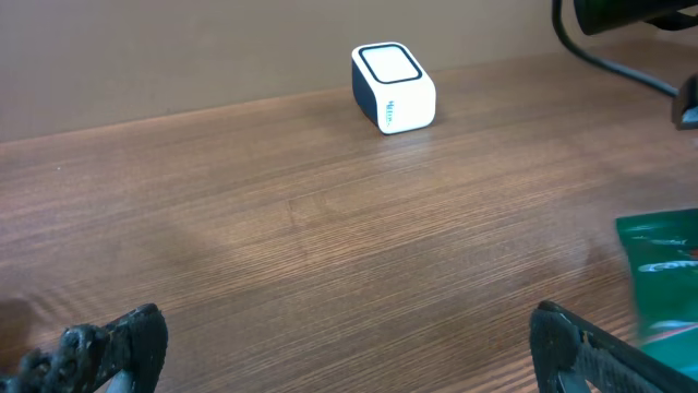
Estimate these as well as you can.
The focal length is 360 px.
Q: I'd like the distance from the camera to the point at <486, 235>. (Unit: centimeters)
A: Around 33.1cm
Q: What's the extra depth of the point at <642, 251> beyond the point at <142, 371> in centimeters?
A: Around 22.7cm
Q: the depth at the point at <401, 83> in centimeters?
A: Around 46.7cm
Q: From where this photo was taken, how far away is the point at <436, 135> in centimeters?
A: Around 48.1cm
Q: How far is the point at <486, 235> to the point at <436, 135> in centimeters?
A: Around 19.2cm
